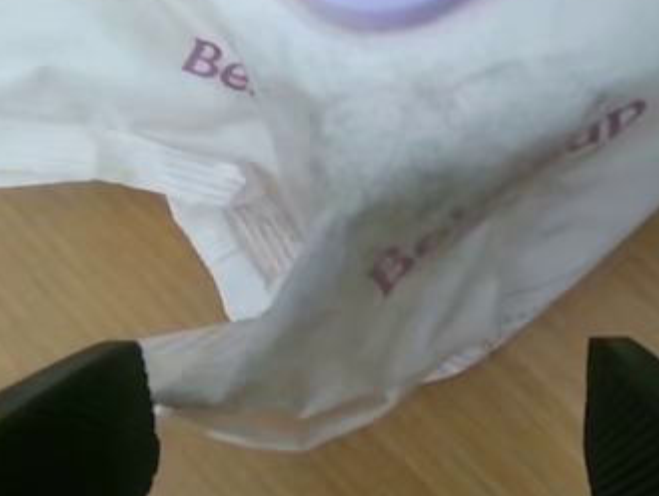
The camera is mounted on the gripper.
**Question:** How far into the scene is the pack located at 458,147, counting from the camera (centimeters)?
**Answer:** 10.3 centimeters

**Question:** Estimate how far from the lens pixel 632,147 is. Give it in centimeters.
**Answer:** 12.1 centimeters

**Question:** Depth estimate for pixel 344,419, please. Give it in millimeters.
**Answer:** 149 millimeters

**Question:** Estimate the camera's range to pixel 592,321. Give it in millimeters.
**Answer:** 158 millimeters

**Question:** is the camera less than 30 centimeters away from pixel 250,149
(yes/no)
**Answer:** yes

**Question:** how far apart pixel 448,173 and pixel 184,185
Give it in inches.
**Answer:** 2.8 inches

